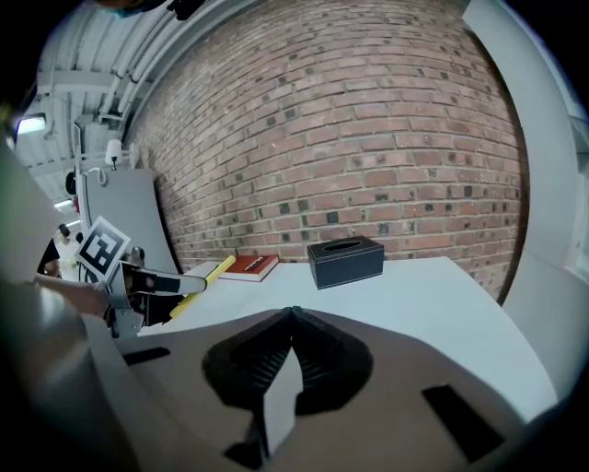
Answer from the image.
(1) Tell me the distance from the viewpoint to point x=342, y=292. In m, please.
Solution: 0.340
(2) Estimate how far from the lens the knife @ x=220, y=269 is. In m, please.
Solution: 0.216
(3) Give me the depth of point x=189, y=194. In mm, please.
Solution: 689
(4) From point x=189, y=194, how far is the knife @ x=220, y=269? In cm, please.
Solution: 75.0
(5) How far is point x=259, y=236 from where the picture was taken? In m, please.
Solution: 0.607
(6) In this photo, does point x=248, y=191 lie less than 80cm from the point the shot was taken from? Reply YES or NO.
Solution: YES
